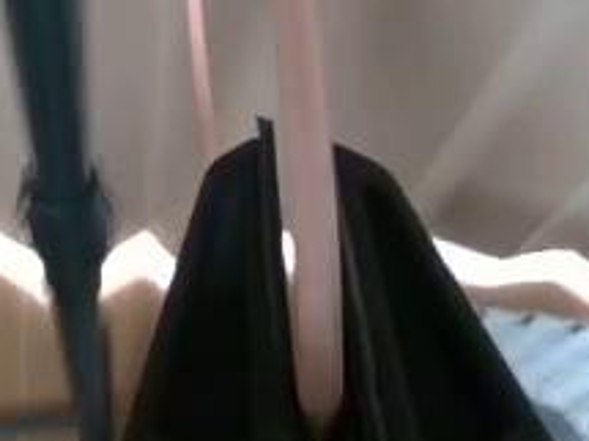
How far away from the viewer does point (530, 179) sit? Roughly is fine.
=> 978 millimeters
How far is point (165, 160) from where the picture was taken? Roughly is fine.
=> 912 millimeters
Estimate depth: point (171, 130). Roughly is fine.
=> 865 millimeters
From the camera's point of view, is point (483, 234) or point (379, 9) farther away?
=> point (483, 234)
